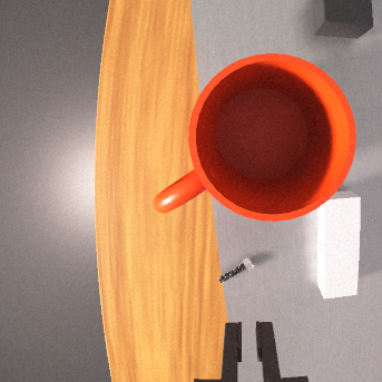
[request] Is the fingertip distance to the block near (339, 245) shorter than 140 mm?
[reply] Yes
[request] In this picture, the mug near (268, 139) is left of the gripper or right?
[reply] Right
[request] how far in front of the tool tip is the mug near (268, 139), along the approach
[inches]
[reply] 2.7 in
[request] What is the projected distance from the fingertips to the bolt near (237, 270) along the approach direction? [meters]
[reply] 0.066 m
